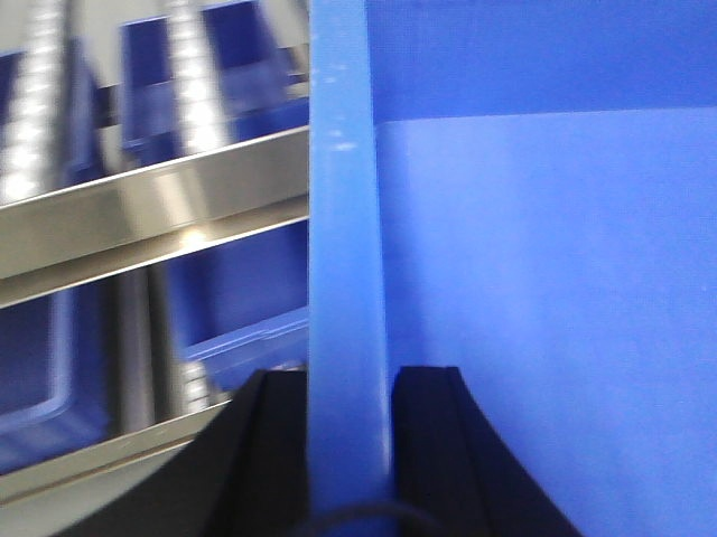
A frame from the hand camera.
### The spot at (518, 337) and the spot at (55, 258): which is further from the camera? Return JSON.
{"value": "spot at (55, 258)"}

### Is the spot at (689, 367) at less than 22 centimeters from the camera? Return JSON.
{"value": false}

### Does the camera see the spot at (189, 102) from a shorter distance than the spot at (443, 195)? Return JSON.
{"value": false}

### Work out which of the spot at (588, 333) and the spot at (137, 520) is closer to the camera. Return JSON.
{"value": "spot at (137, 520)"}

